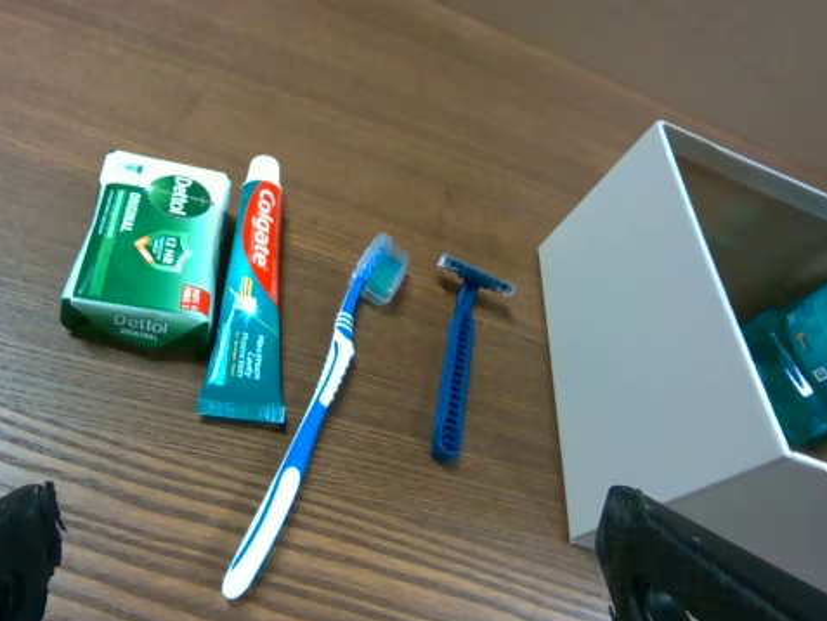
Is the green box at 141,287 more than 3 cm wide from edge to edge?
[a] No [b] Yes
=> [b]
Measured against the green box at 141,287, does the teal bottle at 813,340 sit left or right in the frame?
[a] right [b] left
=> [a]
